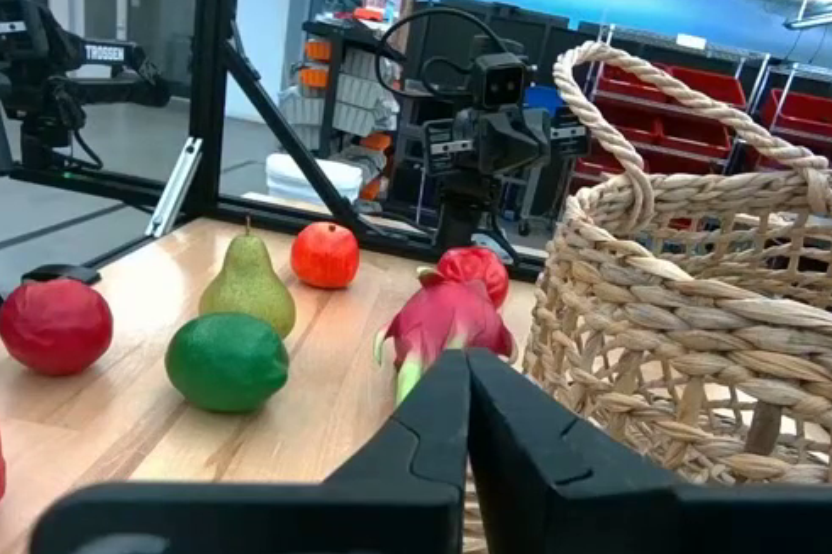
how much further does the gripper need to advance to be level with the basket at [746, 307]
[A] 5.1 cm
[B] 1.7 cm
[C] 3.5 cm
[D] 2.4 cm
A
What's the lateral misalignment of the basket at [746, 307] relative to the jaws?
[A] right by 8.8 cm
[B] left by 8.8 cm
A
